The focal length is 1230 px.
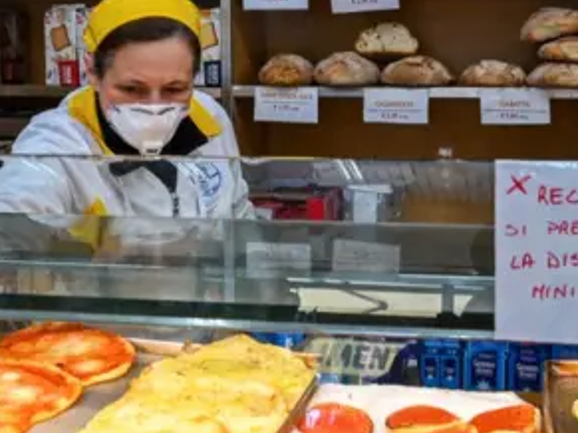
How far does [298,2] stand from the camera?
383 cm

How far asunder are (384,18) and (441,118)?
0.39 meters

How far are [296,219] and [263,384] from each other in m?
0.29

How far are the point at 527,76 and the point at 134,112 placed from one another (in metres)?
1.70

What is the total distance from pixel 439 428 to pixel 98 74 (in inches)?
57.1

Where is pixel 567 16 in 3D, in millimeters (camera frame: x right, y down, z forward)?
(826, -594, 3760)

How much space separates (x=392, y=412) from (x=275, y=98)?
7.96 feet

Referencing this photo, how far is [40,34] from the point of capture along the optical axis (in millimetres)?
4450

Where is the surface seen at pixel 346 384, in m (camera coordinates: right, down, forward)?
(0.08, 0.23, 1.67)

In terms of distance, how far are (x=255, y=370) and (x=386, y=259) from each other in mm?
466

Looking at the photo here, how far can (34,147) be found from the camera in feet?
8.65

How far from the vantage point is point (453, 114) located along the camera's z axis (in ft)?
13.9

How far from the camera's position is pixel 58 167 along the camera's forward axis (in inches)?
54.0

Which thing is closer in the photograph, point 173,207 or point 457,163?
point 457,163

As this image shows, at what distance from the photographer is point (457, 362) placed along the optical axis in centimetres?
239

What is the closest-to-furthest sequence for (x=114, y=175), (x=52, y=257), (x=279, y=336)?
(x=52, y=257) < (x=114, y=175) < (x=279, y=336)

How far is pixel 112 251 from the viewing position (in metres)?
1.22

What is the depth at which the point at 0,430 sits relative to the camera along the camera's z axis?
4.58 ft

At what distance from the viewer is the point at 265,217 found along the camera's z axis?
1368mm

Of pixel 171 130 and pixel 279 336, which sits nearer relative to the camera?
pixel 279 336

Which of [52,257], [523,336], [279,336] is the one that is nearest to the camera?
[523,336]

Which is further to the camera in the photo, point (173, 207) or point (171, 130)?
point (171, 130)

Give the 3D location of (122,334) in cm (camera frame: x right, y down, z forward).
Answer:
(-24, 17, 173)
